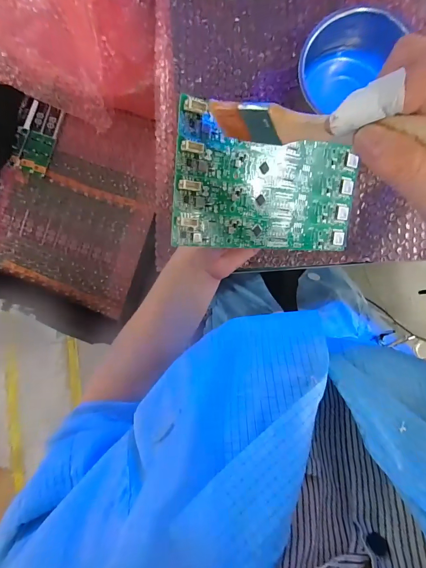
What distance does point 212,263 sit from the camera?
321 mm

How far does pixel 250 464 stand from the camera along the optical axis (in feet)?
0.581

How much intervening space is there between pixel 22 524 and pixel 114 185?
56.0cm

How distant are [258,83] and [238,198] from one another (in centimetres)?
23.7

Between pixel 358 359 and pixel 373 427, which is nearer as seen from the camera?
pixel 373 427

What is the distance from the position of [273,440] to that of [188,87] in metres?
0.418

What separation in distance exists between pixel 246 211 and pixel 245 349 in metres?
0.114

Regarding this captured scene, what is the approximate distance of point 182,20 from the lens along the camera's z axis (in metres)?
0.412

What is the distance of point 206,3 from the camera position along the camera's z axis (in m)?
0.410

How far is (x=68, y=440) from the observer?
256 mm

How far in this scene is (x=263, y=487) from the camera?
173 mm

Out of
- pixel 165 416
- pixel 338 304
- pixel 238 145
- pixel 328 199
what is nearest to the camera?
pixel 165 416

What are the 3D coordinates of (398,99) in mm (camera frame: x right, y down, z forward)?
(79, -78, 134)

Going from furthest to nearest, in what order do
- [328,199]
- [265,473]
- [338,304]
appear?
[338,304], [328,199], [265,473]

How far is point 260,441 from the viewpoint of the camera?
0.183 meters

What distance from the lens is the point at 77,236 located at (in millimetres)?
649

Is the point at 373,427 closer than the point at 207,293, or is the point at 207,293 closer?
the point at 373,427

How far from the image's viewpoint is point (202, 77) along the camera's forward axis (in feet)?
1.331

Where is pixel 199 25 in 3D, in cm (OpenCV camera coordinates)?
(-1.8, -33.5, 40.9)

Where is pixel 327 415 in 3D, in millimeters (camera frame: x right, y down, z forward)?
(69, 80, 191)

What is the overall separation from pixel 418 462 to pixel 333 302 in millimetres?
296

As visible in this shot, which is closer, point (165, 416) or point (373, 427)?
point (373, 427)

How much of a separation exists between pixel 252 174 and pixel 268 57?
0.798ft
